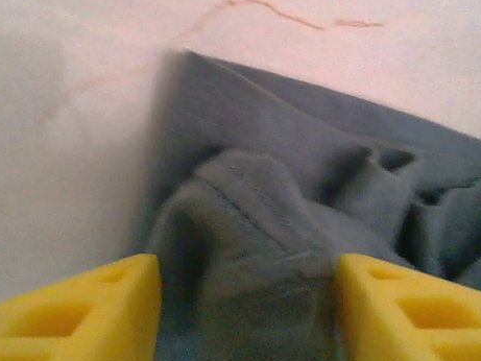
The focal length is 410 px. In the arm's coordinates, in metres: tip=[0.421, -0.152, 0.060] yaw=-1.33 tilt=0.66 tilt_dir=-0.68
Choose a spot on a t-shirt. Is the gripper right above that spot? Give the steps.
T-shirt: at (323, 154)
Spot straight below the gripper: (247, 275)
Gap right in the picture: about 0.049 m
Gap up in the picture: about 0.020 m
Picture right, in the arm's axes = (cos(yaw), sin(yaw)) = (cos(-1.33), sin(-1.33)) = (0.238, -0.971)
Picture up, in the arm's axes = (-sin(yaw), cos(yaw)) = (0.971, 0.238)
Move = gap right * picture right + gap up * picture up = 0.049 * (0.238, -0.971) + 0.020 * (0.971, 0.238) = (0.031, -0.043) m
Target = tip + move = (0.421, -0.152) + (0.031, -0.043) = (0.452, -0.195) m
Length of the move = sqrt(0.031^2 + (-0.043)^2) = 0.053 m
Lined up (within 0.02 m)? 0.053 >= 0.02, so no
